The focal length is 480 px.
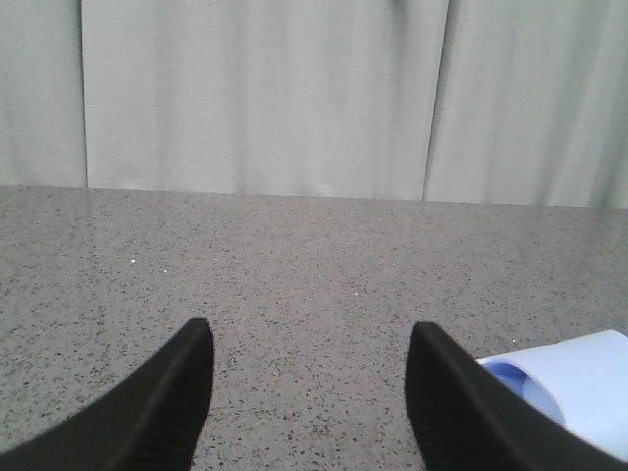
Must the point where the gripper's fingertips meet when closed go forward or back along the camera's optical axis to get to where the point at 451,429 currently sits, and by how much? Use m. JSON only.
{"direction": "back", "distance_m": 0.029}

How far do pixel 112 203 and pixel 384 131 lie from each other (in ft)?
1.134

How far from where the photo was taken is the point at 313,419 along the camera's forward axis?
0.283 metres

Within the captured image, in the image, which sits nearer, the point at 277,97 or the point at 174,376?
the point at 174,376

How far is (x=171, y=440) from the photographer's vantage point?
3.26 inches

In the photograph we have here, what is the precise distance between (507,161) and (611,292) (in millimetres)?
269

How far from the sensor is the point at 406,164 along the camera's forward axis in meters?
0.653

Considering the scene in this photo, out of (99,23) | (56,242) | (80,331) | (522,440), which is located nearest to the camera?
(522,440)

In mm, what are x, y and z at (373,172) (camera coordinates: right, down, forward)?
(79, -59, 651)

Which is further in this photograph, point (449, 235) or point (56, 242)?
point (449, 235)

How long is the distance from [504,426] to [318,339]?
290 mm

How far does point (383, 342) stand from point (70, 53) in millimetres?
450

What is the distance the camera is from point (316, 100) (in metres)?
0.607

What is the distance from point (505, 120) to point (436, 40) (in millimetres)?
160

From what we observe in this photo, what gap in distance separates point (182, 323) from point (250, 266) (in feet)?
0.340

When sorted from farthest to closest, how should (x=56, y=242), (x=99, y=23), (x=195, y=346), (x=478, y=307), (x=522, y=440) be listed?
(x=99, y=23)
(x=56, y=242)
(x=478, y=307)
(x=195, y=346)
(x=522, y=440)

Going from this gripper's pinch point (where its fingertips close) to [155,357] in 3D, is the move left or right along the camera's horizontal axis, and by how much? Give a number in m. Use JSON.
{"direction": "left", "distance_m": 0.029}

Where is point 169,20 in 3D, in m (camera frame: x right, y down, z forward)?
(-0.157, -0.212, 0.528)

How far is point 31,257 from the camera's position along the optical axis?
42.2 cm

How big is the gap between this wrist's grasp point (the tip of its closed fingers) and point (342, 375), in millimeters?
218

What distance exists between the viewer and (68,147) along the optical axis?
568mm

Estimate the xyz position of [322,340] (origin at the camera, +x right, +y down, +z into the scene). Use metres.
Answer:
(0.006, 0.091, 0.354)

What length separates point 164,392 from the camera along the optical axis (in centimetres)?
8.0

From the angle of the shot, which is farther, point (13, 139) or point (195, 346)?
point (13, 139)

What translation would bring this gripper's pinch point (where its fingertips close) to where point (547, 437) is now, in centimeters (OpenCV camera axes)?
(3.4, -0.1, -4.5)

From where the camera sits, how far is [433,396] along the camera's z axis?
0.315 feet

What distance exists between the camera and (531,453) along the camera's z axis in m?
0.066
